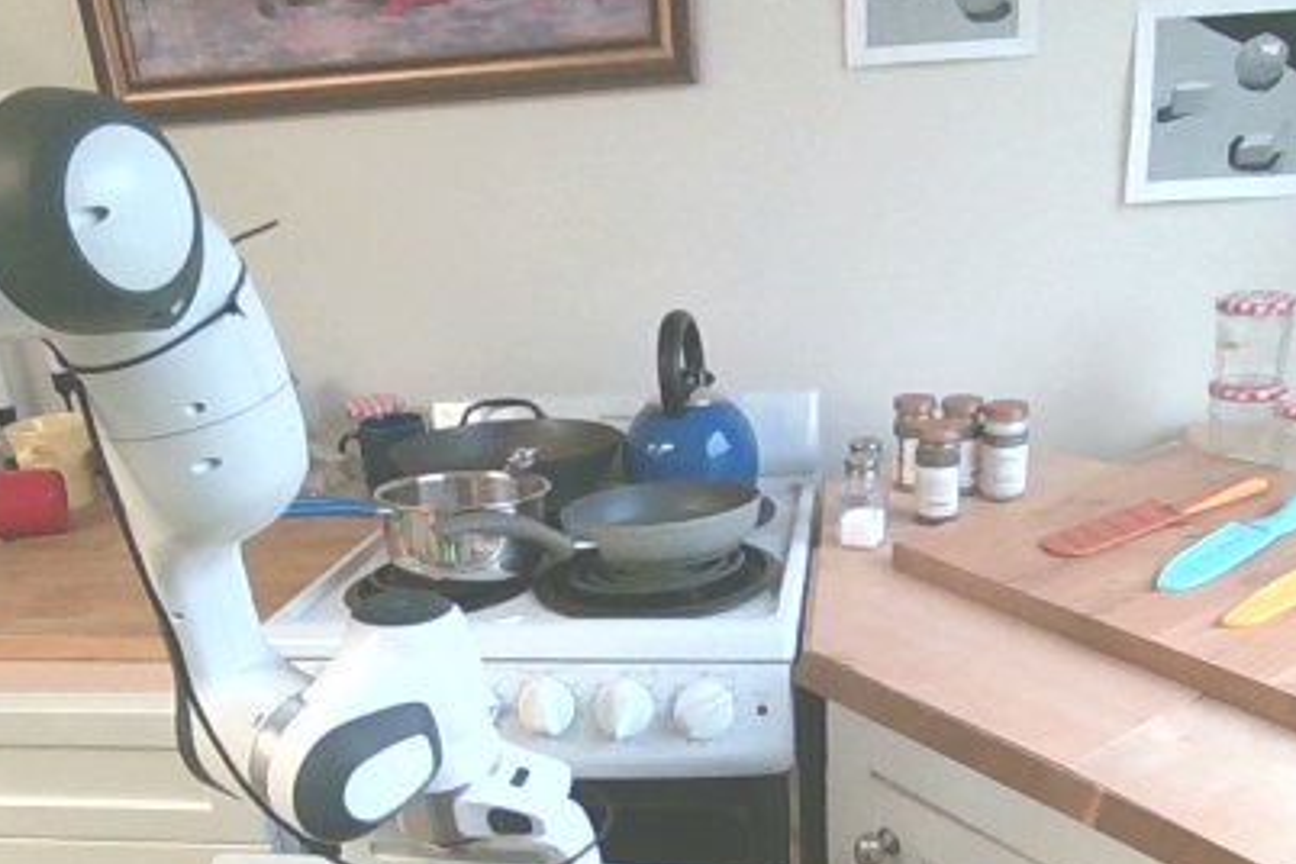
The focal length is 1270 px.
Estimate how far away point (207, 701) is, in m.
0.838
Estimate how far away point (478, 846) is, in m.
0.941
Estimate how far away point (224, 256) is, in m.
0.649
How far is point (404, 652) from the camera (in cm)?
83.1
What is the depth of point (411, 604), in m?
0.848
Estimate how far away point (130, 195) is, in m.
0.520
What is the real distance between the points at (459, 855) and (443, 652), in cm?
18.4
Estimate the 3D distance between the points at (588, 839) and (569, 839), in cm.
3.0
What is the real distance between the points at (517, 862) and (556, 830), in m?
0.049
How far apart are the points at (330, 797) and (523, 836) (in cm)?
17.0
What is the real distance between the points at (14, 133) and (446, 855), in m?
0.597
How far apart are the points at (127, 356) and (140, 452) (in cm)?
5.7
